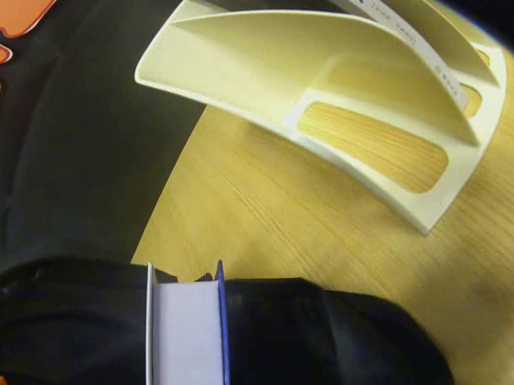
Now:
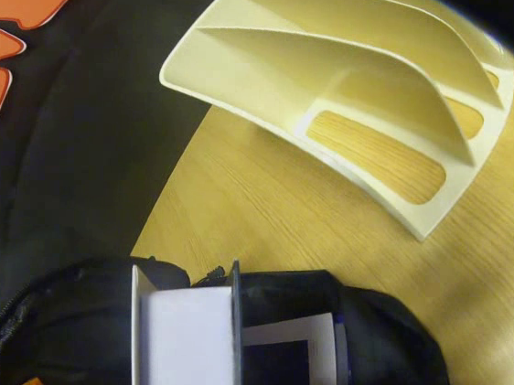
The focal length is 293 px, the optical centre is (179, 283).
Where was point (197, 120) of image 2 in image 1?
[192, 122]
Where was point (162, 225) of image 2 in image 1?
[159, 231]
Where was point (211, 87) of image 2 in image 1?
[191, 82]
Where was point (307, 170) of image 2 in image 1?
[301, 165]
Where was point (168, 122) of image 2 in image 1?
[163, 125]
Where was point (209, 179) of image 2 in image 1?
[204, 181]
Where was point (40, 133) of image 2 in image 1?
[33, 140]
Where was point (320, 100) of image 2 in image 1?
[310, 90]
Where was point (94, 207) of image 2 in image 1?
[91, 214]
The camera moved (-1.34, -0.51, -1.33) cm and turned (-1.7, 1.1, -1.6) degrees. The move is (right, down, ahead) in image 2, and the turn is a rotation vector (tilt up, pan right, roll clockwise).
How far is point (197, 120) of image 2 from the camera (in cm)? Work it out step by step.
Match in image 1: (192, 122)
Lens distortion: too large to triangulate
Depth ≈ 51.8 cm
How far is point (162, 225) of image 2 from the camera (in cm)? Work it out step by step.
Match in image 1: (159, 231)
Lens distortion: too large to triangulate
Depth ≈ 60.2 cm
